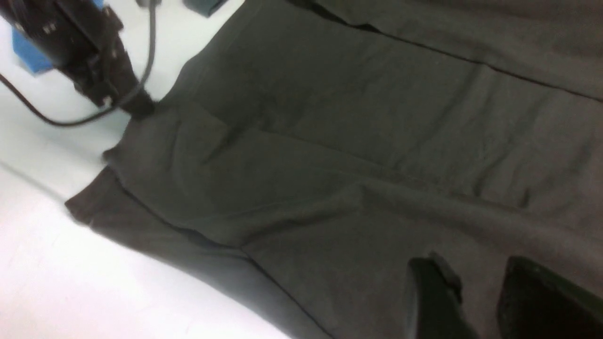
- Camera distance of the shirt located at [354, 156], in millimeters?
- 413 millimeters.
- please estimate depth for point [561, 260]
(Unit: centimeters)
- 32.8 centimeters.
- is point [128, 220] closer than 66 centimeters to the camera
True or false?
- True.
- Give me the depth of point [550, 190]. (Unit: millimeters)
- 362 millimeters.
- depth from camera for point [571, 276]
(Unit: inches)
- 12.7 inches.
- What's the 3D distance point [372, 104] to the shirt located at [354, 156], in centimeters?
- 6.5 centimeters.
